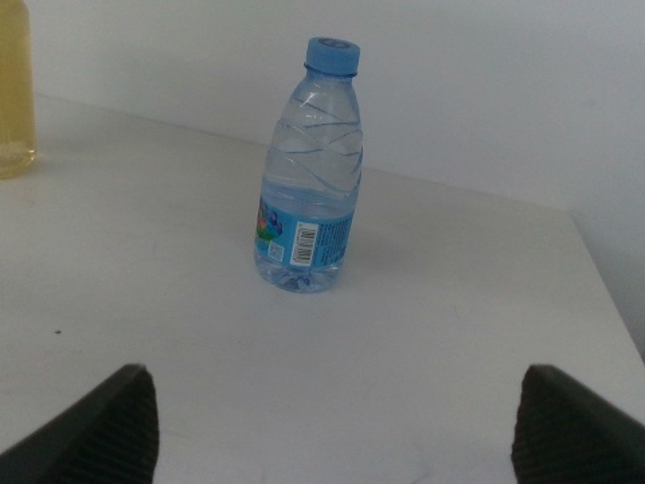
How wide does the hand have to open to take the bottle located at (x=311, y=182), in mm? Best guess: 62 millimetres.
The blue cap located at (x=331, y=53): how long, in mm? Roughly 31 millimetres.
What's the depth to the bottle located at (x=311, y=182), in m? The depth is 0.382 metres.
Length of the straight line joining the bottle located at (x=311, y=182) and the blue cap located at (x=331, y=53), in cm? That's roughly 7.8 centimetres.
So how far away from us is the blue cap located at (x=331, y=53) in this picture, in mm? 350 millimetres from the camera.
